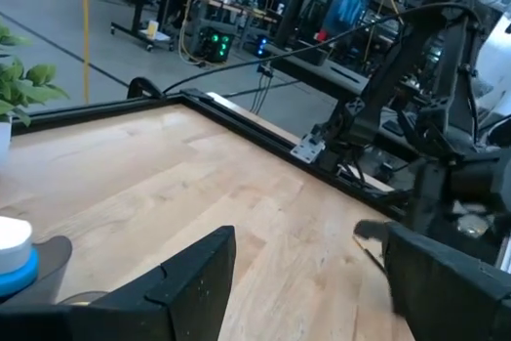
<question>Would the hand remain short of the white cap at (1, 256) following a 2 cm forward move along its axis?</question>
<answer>Yes</answer>
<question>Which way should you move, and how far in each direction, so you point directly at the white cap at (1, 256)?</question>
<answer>Before approaching the white cap at (1, 256), the arm must first move 16.1 cm to the left and 4.2 cm down.</answer>
